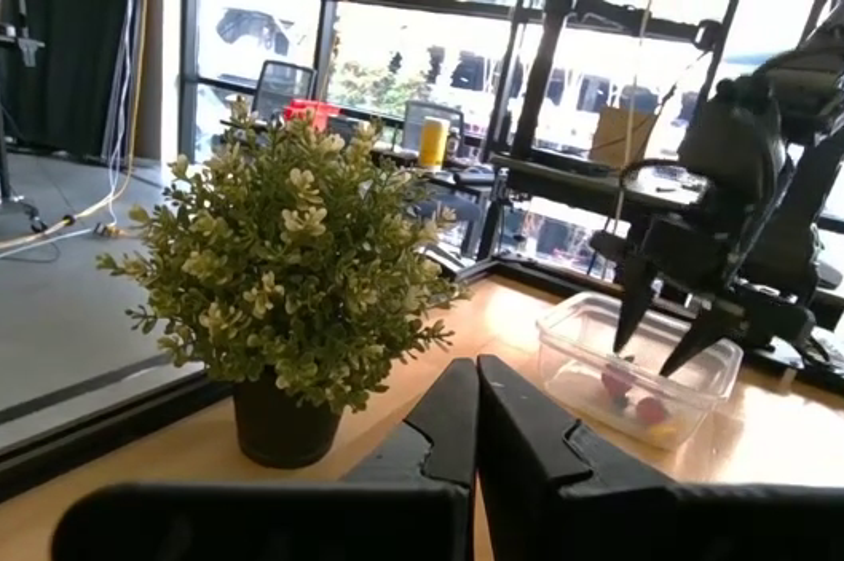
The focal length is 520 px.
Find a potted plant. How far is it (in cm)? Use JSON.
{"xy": [287, 278], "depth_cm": 24.7}
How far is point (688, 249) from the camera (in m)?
0.406
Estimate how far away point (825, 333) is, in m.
0.792
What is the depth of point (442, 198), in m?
2.389
